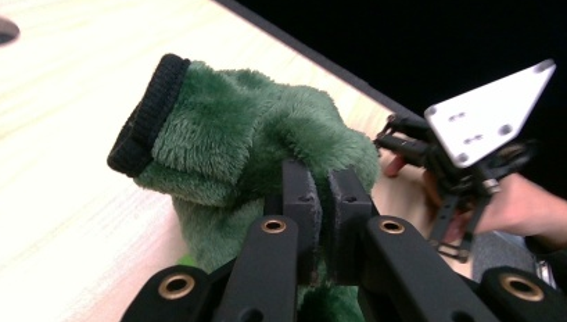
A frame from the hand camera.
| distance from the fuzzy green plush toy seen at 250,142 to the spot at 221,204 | 32 mm. |
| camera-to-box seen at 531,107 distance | Not in frame. |
